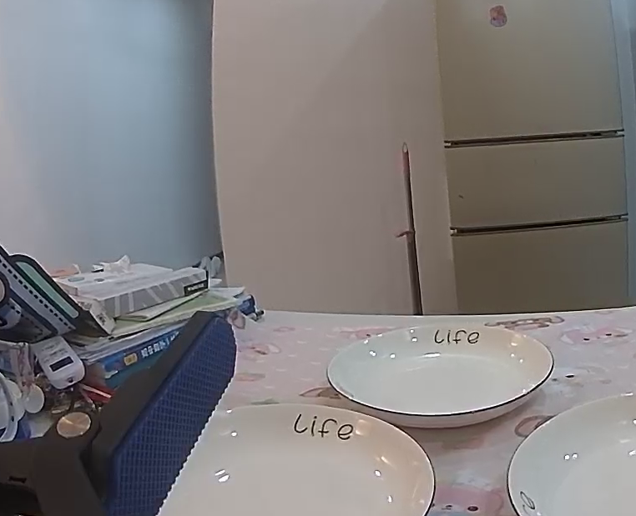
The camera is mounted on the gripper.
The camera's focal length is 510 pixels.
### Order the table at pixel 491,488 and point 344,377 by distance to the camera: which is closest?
table at pixel 491,488

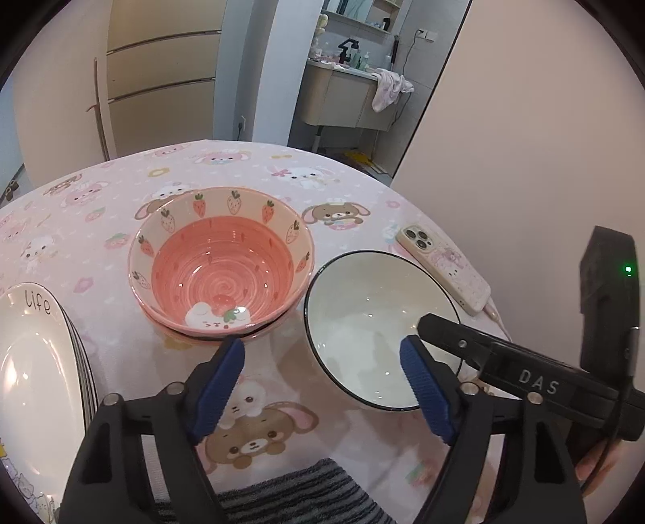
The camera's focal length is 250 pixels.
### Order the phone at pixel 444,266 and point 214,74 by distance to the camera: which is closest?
phone at pixel 444,266

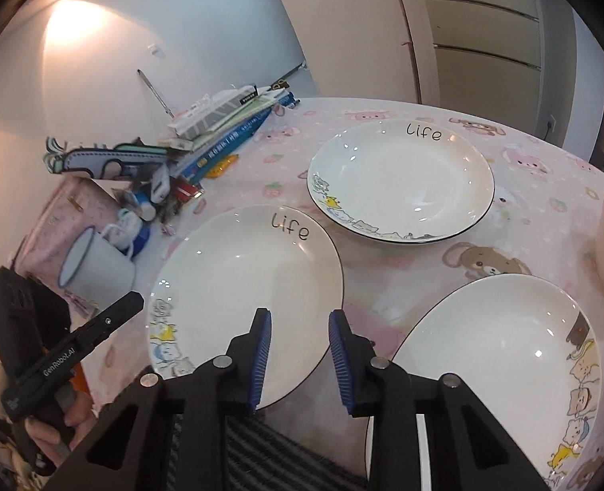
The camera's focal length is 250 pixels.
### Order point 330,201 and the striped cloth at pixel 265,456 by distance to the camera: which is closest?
striped cloth at pixel 265,456

